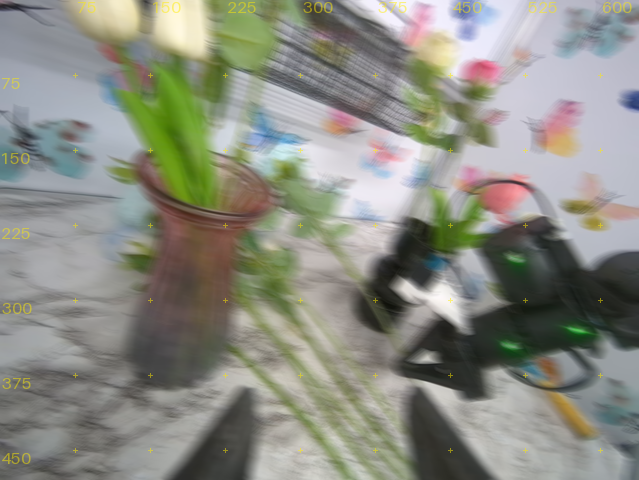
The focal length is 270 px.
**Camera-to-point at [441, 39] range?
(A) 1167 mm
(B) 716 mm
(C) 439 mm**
C

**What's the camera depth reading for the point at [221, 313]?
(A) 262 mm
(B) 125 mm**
A

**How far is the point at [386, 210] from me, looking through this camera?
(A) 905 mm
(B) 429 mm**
A

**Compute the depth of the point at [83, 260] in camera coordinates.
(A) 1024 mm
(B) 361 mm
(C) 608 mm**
B

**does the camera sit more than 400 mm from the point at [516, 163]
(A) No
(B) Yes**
B

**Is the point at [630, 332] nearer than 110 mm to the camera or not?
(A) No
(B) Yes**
A

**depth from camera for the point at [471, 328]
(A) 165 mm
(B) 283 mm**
B

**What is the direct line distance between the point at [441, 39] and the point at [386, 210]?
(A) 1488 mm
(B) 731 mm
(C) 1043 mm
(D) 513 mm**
D

